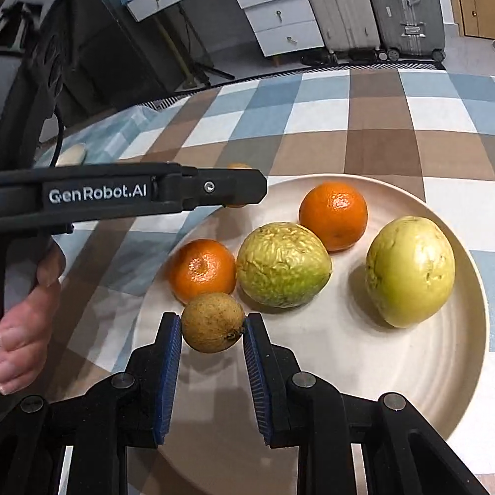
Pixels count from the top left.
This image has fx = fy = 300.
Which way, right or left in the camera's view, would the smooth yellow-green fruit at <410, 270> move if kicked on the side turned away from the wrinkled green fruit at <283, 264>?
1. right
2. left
2
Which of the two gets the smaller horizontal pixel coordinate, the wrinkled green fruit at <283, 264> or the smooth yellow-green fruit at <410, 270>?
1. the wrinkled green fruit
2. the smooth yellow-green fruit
1
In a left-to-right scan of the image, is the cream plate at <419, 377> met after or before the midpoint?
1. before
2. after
2
